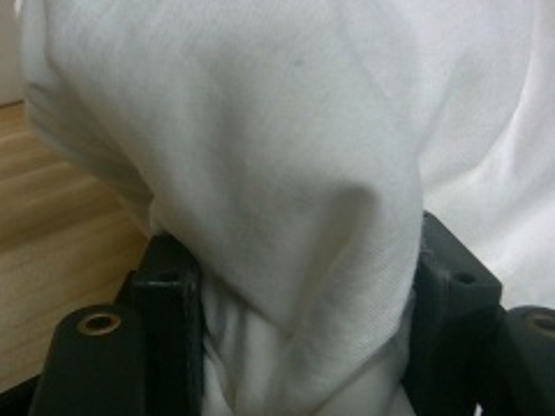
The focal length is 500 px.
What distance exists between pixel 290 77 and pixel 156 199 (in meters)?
0.031

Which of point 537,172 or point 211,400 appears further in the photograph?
point 537,172

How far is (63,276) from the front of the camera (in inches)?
5.12

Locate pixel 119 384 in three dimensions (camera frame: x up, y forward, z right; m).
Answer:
(-0.021, 0.059, -0.019)

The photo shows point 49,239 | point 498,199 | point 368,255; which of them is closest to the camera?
point 368,255

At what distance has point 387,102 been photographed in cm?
7.6

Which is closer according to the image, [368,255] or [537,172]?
[368,255]

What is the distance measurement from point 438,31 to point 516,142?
0.031 metres

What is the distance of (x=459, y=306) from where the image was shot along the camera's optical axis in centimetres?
7.4

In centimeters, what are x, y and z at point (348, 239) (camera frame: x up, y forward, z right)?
(-0.5, 7.4, 1.0)

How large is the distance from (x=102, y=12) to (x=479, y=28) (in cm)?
7.1

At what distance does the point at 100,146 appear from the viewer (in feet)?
0.296

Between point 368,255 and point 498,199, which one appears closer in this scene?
point 368,255

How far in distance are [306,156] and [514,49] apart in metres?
0.069

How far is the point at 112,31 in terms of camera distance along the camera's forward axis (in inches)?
3.01

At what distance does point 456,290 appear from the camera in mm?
73

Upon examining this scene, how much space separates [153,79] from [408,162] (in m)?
0.040

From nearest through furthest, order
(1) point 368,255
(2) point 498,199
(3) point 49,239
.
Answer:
1. (1) point 368,255
2. (2) point 498,199
3. (3) point 49,239

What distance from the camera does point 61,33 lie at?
0.253 ft

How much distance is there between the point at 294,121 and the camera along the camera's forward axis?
0.073 meters

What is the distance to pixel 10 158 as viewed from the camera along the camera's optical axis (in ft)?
0.458

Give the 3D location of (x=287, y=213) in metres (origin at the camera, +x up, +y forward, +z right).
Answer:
(-0.001, 0.076, 0.001)

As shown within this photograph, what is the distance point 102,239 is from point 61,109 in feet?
0.200
